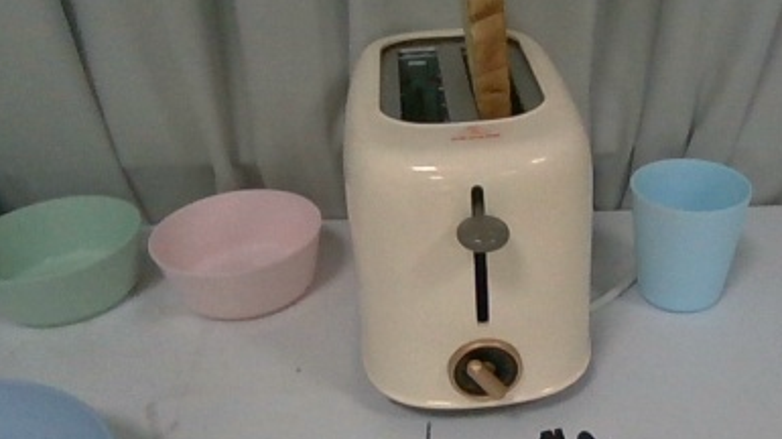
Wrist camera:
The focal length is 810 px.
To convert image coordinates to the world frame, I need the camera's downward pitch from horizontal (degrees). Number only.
29
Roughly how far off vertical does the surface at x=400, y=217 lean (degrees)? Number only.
8
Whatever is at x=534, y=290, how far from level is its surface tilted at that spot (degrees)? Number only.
87
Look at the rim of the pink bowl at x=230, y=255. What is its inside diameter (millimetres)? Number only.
111
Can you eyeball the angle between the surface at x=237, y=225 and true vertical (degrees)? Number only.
30
